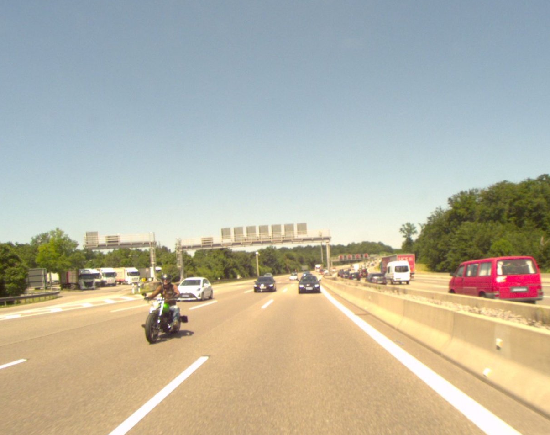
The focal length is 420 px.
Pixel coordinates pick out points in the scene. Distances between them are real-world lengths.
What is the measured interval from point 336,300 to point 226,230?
139 ft

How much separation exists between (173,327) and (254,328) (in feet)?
9.88

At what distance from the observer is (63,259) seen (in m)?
72.9

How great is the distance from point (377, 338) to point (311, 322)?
394 centimetres

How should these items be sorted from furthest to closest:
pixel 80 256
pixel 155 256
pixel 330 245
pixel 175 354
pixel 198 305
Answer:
1. pixel 80 256
2. pixel 330 245
3. pixel 155 256
4. pixel 198 305
5. pixel 175 354

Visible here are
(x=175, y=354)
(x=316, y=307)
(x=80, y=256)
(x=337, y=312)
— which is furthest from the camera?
(x=80, y=256)

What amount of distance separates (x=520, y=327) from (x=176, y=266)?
233 ft

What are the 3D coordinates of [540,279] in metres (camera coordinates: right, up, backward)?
(7.31, -1.71, -10.97)

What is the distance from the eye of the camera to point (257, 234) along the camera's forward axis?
63.6 meters

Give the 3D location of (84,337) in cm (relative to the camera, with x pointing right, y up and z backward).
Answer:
(-541, -345, -1166)

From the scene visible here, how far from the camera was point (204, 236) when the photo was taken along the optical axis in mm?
64010

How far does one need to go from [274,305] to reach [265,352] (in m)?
13.4

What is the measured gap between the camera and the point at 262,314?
17.1m

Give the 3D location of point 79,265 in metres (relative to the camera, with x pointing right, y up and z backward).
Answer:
(-35.57, -9.05, -76.94)

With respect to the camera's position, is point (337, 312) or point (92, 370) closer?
point (92, 370)

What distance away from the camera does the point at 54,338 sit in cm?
1168

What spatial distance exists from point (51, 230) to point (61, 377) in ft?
250

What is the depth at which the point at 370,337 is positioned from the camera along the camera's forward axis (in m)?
9.97

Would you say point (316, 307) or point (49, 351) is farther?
point (316, 307)

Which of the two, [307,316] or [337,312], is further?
[337,312]

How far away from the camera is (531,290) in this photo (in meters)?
11.3

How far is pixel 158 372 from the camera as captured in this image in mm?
7101

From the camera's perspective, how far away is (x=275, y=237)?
207 ft
